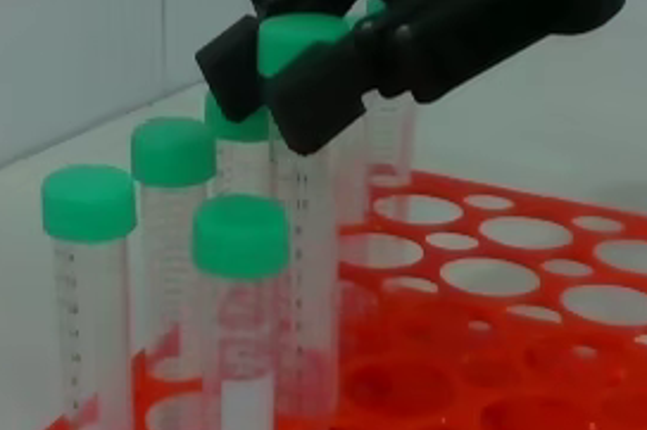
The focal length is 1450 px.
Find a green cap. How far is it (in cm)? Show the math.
Position in the image: (236, 229)
Endpoints: (193, 237), (289, 237)
Apparent span = 289 - 193 = 96 px
Physical span ≈ 2.1 cm
Depth = focal length × physical span / apparent span = 1450 × 2.1 / 96 = 31.7 cm
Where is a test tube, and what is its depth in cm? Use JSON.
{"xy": [84, 198], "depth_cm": 32.3}
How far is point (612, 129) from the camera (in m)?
0.70
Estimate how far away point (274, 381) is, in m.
0.33
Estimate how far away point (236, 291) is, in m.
0.32
